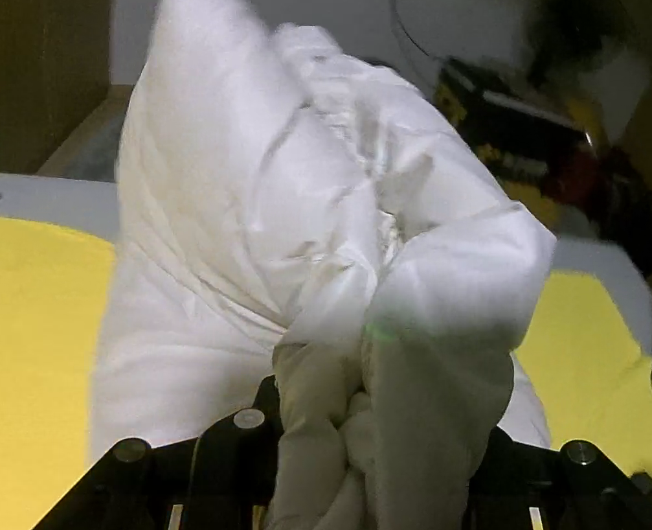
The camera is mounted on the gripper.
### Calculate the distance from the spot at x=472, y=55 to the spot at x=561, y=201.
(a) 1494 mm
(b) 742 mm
b

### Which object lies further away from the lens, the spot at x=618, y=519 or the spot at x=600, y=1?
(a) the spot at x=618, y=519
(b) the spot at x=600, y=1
b

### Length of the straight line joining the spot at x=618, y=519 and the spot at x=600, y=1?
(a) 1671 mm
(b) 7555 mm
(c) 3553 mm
a

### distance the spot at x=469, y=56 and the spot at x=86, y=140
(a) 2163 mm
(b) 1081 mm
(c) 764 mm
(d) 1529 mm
d

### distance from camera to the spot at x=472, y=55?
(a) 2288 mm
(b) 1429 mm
b

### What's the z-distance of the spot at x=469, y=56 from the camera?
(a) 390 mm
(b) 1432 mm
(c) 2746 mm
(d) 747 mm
b

